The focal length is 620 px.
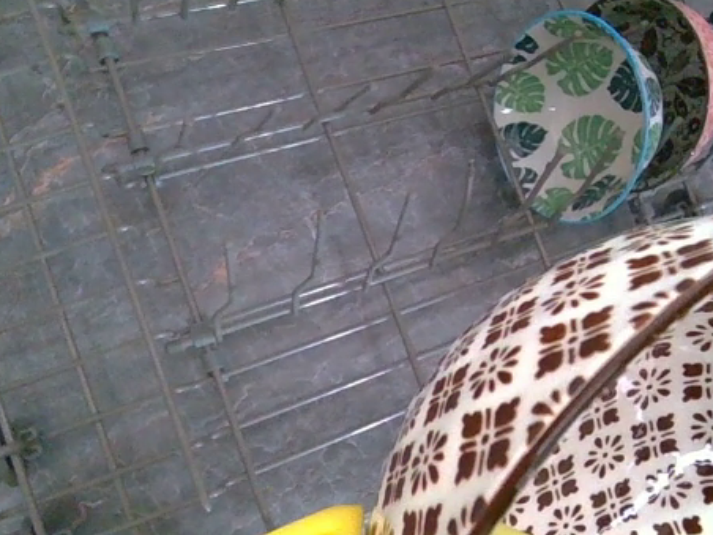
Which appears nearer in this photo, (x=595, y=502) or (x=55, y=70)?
(x=595, y=502)

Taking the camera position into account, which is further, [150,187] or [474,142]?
[474,142]

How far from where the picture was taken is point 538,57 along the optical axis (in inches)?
15.40

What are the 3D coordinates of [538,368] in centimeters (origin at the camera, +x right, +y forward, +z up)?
(1.8, 6.0, -1.0)

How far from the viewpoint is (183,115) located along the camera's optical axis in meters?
0.401

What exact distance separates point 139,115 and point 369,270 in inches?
6.74

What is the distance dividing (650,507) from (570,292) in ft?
0.268

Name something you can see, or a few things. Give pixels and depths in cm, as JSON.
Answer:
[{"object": "leaf-print bowl", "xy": [576, 115], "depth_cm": 41.6}]

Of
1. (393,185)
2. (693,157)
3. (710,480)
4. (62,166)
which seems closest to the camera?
(710,480)

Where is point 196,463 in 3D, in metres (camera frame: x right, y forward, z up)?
(-0.092, 0.355, -0.113)

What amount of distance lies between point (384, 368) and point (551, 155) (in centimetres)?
18.4

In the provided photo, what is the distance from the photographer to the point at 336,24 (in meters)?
0.439

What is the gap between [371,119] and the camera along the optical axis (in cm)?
43.0

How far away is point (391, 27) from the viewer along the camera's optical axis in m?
0.450

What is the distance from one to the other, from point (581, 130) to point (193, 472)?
1.070 feet

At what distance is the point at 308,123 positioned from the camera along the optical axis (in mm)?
416

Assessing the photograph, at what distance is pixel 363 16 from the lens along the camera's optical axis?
44.7cm

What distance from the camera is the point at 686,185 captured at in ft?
1.426
